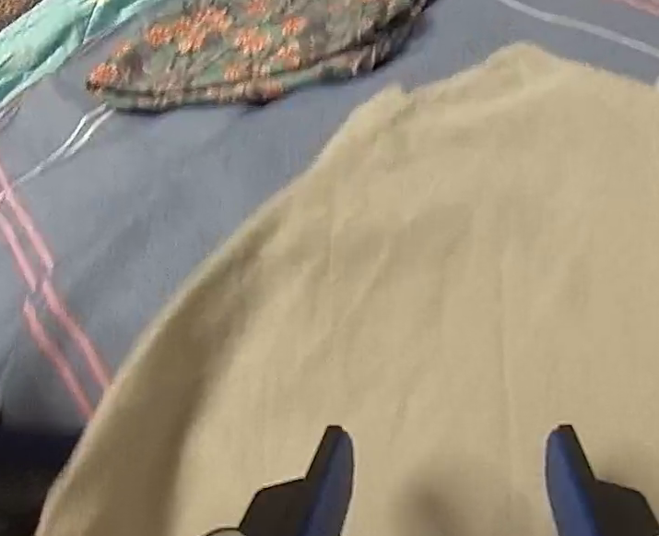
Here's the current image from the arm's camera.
From the camera's viewpoint, the closer of the spot at <52, 338> and the spot at <425, 14> is the spot at <52, 338>.
In camera coordinates, the spot at <624, 11> has a depth of 25 cm.
The spot at <653, 321> appears at a camera distance of 15 cm.
The distance between the lens and the spot at <525, 85> is 22 cm.
The Euclidean distance from the spot at <28, 143> to the spot at <220, 141> measures 20 cm.
Looking at the spot at <220, 141> and the spot at <28, 143>, the camera sits closer to the spot at <220, 141>.
